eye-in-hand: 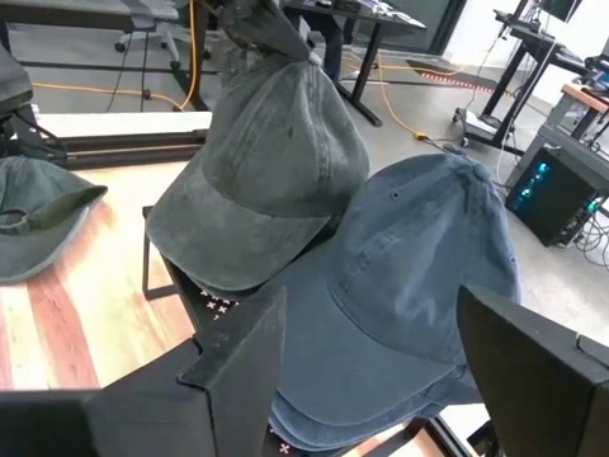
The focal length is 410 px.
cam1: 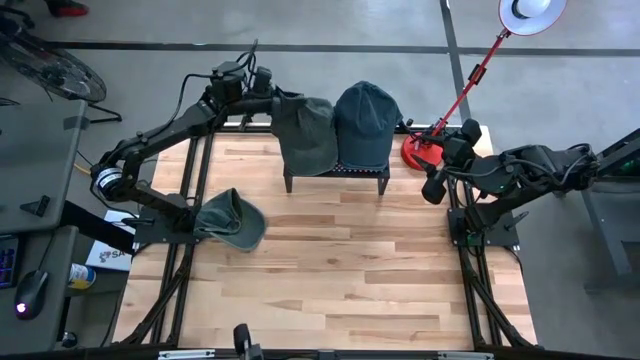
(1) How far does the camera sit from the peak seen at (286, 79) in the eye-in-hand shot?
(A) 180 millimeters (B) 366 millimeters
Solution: (B) 366 millimeters
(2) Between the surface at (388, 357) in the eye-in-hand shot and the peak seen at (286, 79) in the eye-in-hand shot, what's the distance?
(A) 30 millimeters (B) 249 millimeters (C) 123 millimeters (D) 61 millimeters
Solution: (B) 249 millimeters
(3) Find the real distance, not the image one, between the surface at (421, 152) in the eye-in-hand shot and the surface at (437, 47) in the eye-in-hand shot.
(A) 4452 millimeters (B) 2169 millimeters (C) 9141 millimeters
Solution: (B) 2169 millimeters
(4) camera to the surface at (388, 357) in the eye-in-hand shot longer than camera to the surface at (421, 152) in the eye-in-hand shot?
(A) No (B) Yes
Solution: (A) No
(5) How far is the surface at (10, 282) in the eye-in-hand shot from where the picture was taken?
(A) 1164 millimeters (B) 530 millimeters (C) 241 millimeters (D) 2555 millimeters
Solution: (B) 530 millimeters
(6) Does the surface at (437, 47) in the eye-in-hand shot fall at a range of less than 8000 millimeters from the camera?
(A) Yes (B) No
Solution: (A) Yes
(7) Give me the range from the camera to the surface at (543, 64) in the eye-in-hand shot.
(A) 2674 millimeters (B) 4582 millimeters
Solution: (A) 2674 millimeters
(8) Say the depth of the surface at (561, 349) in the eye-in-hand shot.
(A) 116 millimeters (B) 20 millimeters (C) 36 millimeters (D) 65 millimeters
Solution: (D) 65 millimeters
